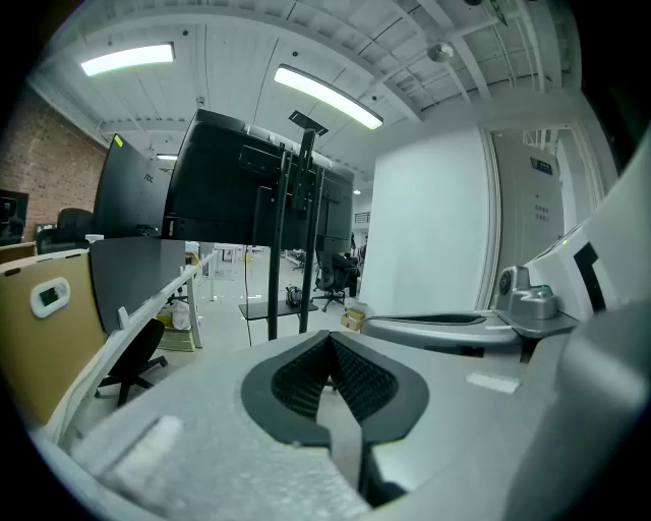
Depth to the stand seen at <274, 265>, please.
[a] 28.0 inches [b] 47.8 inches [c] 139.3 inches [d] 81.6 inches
[a] 28.0 inches

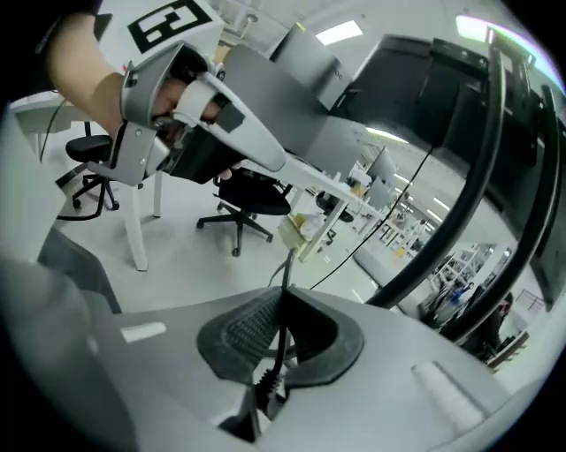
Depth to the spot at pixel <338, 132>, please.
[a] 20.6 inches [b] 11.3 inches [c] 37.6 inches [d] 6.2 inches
[a] 20.6 inches

